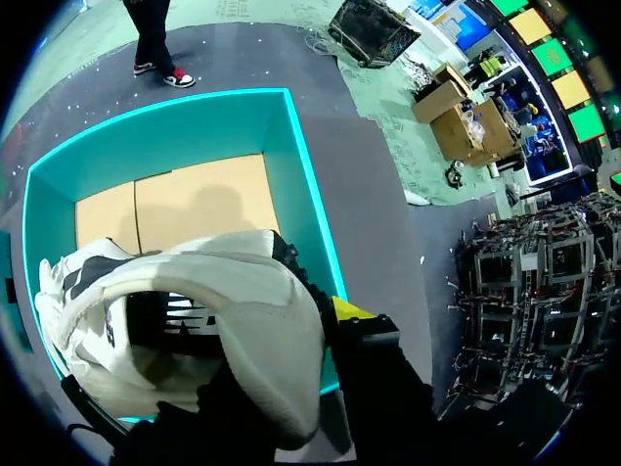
Looking through the camera, point <314, 243> is about one hundred ninety millimetres away.
Looking through the camera, point <380, 263> is about three hundred fifty-nine millimetres away.
Looking through the camera, point <422, 369> is about three hundred seventy-seven millimetres away.
Looking through the camera, point <383, 67> is about one thousand six hundred thirty millimetres away.
Looking through the camera, point <445, 92> is about one thousand two hundred ninety-three millimetres away.
